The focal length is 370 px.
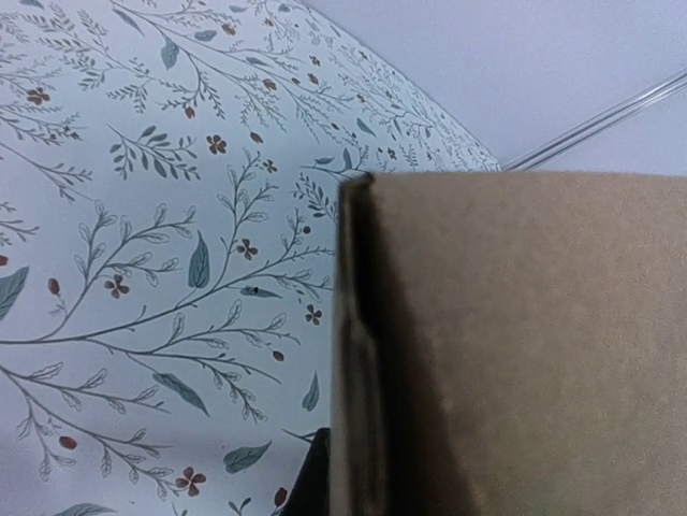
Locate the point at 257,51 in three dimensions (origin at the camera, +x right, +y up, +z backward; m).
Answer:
(-0.081, 0.196, -0.313)

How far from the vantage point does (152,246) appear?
0.595 feet

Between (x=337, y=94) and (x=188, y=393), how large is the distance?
342mm

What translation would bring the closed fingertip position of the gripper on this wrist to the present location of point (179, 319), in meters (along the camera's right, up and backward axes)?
(-0.084, 0.018, -0.085)

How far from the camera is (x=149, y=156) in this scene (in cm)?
19.8

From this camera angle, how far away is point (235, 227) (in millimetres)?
226

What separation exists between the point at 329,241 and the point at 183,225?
4.62 inches

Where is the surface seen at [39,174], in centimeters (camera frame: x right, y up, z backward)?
(-15.7, 4.1, -14.4)

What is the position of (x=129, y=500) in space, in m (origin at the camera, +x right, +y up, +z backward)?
(-0.096, -0.112, -0.121)

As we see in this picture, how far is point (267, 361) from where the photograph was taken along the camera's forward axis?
20.6 cm

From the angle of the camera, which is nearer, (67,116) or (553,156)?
(67,116)

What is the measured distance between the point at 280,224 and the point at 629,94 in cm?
87.5

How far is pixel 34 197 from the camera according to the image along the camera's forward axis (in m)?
0.139

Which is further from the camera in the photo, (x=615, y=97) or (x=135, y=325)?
(x=615, y=97)

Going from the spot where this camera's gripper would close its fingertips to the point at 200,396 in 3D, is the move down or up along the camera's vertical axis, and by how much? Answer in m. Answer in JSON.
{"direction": "down", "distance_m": 0.021}

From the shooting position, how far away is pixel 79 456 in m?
0.115

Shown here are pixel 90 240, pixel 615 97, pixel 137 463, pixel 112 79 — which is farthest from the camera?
pixel 615 97

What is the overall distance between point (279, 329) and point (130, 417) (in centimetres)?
10.5

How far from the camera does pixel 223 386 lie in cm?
18.1

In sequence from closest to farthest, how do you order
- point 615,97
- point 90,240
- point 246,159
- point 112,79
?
1. point 90,240
2. point 112,79
3. point 246,159
4. point 615,97

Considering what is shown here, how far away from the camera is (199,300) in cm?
19.0

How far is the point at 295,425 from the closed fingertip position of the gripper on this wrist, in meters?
0.122

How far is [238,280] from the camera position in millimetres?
214

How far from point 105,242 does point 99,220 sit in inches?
0.49

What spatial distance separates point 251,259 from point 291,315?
0.044m

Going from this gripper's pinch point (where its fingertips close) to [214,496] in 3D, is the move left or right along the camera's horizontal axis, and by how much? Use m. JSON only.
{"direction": "left", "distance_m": 0.064}
